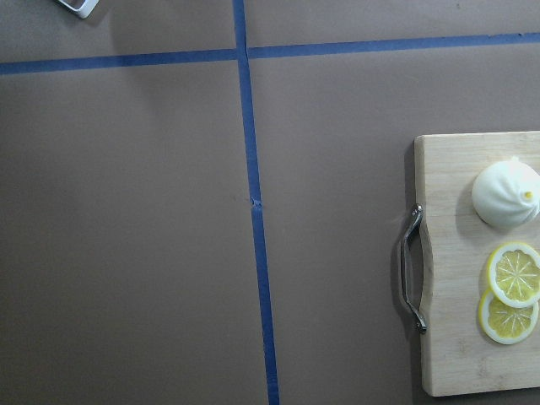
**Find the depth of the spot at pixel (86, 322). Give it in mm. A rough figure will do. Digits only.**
346

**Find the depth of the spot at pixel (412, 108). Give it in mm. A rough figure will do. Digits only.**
363

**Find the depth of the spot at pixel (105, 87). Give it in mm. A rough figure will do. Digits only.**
342

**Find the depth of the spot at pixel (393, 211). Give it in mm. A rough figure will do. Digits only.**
364

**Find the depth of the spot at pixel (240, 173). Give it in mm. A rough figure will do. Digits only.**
353

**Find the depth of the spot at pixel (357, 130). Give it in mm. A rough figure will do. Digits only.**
360

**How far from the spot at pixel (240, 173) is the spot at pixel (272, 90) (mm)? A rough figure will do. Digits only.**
80

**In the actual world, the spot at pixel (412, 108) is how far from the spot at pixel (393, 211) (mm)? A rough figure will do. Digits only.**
97

